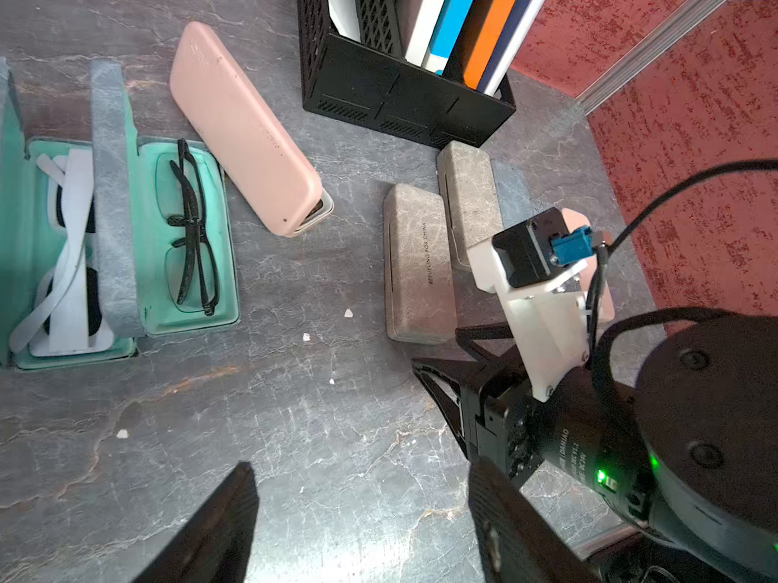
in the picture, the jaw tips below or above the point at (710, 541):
Above.
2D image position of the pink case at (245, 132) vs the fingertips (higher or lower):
Higher.
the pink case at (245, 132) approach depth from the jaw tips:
22.9 centimetres.
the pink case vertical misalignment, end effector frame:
7.4 centimetres up.
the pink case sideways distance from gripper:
9.6 centimetres to the left.
